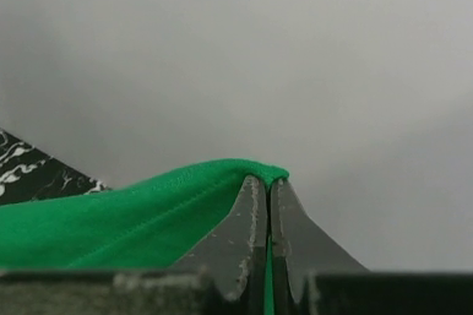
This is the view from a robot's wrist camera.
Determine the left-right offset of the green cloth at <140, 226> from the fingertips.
Left by 4.4 centimeters.

